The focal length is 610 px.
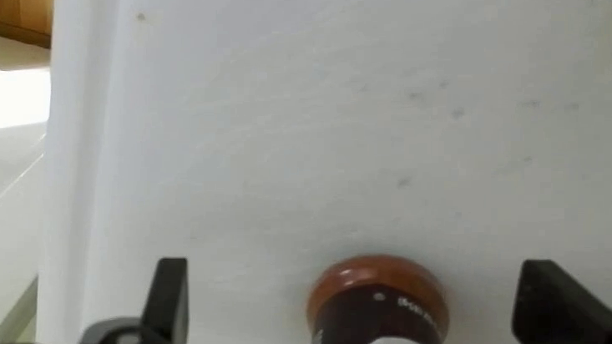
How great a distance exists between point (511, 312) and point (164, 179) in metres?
0.133

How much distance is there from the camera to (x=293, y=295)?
0.234 m

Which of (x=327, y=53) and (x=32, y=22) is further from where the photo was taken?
(x=32, y=22)

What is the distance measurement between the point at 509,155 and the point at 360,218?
0.051 m

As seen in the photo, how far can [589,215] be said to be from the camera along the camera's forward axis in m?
0.204

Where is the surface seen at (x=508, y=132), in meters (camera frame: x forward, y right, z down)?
(0.193, 0.060, -0.011)

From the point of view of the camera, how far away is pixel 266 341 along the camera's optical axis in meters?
0.249

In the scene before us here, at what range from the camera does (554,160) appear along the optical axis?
0.196m

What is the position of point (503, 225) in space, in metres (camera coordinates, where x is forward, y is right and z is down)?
(0.209, 0.064, 0.018)

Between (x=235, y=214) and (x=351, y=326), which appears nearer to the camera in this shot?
(x=351, y=326)

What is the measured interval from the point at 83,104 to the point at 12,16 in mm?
1108

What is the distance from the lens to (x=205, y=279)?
0.236 meters

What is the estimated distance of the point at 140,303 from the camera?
248 mm

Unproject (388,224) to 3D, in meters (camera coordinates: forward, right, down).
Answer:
(0.213, 0.028, 0.018)

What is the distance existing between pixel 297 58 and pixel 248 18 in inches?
0.74

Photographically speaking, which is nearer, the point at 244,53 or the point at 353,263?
the point at 244,53

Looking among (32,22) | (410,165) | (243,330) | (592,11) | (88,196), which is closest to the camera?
(592,11)

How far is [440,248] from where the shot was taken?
0.216 meters

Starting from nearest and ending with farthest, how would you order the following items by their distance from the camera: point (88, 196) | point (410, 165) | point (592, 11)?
1. point (592, 11)
2. point (410, 165)
3. point (88, 196)

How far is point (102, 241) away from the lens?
0.234 m

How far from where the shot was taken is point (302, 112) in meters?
0.197

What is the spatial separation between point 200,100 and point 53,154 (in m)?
0.064

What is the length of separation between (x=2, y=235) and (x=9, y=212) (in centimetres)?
3.6
